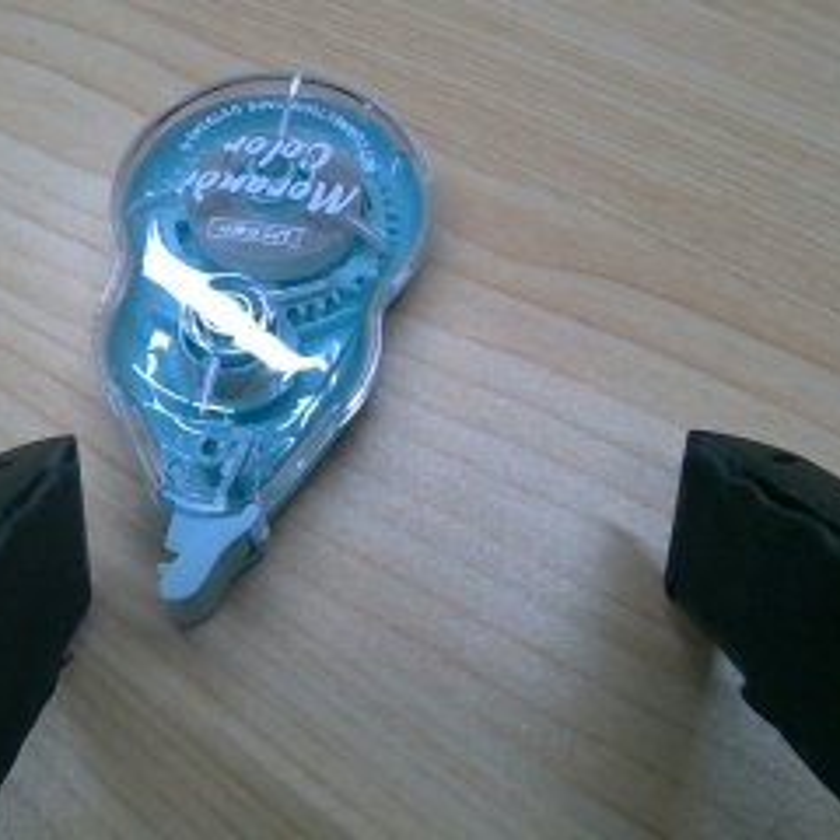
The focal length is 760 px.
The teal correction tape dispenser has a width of 4 cm.
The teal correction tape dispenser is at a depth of 12 cm.
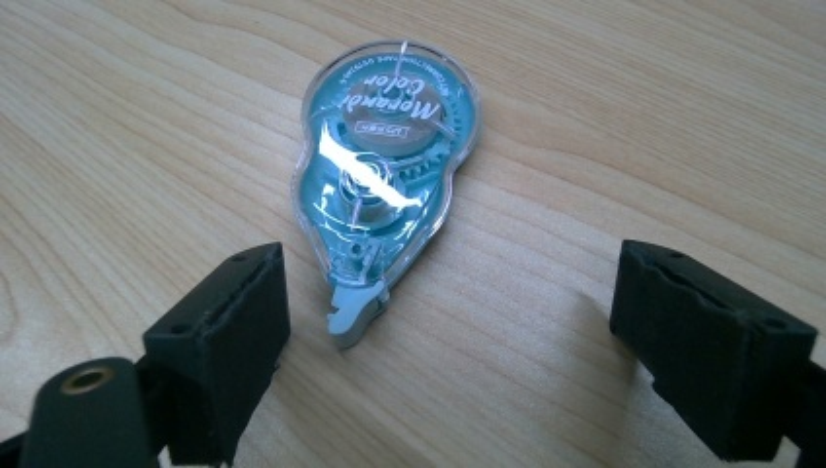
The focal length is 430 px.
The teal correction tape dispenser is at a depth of 12 cm.
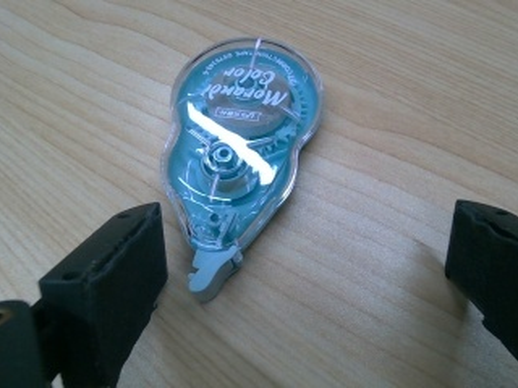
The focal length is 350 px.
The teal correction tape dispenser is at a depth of 12 cm.
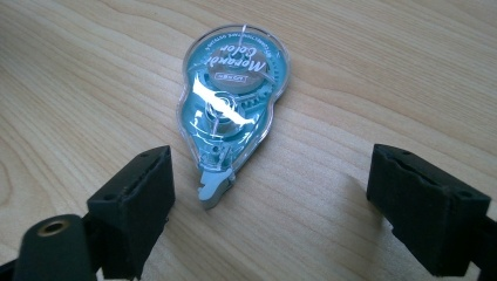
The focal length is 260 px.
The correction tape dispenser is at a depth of 12 cm.
